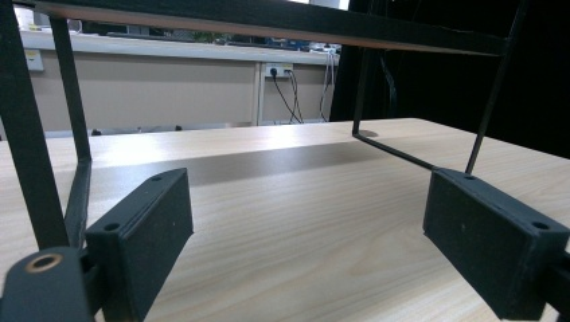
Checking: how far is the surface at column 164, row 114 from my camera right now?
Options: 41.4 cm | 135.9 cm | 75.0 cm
135.9 cm
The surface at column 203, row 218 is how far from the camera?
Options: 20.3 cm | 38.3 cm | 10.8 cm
20.3 cm
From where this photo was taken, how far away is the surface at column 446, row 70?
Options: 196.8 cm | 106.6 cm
106.6 cm
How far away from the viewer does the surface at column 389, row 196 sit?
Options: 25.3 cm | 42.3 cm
25.3 cm
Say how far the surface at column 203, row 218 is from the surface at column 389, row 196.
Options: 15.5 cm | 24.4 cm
15.5 cm
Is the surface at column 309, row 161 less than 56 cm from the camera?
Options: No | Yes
Yes
